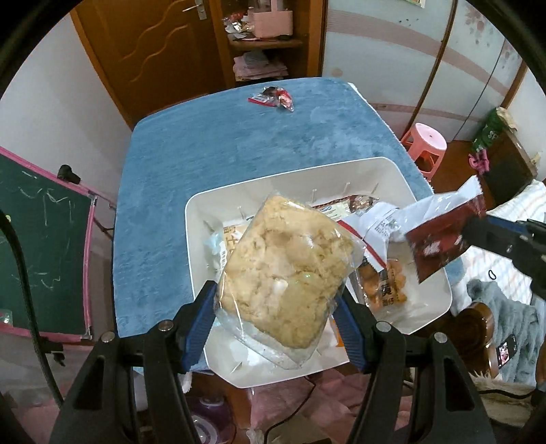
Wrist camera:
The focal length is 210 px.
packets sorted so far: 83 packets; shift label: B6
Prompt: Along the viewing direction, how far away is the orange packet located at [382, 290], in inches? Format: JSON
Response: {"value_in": 9.9}

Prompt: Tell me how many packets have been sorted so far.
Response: So far, 83 packets have been sorted.

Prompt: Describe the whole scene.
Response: A black gripper holds a clear packet of round, tan food above a white bin of other packaged items on a blue table. A second gripper on the right holds a dark red and clear packet, and a small red packet lies near the table's far edge. Around the table are a wooden door, shelves, a pink and white stool and a green board with a red frame.

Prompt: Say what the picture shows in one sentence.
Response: Two black robot grippers are handling packaged food over a white bin on a blue table in a cluttered room.

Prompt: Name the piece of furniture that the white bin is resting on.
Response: The blue table

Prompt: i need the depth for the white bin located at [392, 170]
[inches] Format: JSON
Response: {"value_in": 11.0}

